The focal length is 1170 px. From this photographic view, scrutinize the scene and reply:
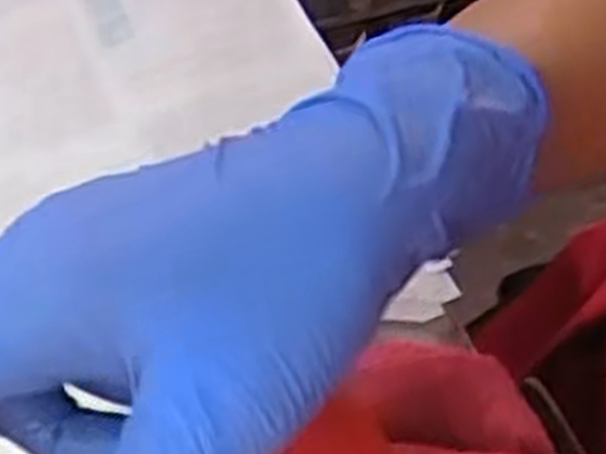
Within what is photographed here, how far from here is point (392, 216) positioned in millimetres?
246

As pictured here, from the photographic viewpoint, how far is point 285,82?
17.08 inches

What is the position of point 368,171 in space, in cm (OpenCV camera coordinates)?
(1.4, -1.2, 24.6)

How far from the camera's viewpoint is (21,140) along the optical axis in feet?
1.383

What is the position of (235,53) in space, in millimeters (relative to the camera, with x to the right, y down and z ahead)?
(-25, -66, 442)

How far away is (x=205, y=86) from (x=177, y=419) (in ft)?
0.748

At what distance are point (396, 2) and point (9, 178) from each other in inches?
21.13

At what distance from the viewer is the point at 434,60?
0.910ft

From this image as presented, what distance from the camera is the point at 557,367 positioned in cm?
46.8

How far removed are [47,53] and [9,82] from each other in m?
0.018

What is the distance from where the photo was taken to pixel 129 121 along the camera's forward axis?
0.428 m

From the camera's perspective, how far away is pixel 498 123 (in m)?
0.274

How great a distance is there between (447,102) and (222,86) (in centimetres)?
18.0

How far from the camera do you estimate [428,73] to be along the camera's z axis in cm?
27.3

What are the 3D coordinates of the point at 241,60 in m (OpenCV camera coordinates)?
(-0.023, -0.063, 0.439)

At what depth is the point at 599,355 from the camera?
46.9 cm
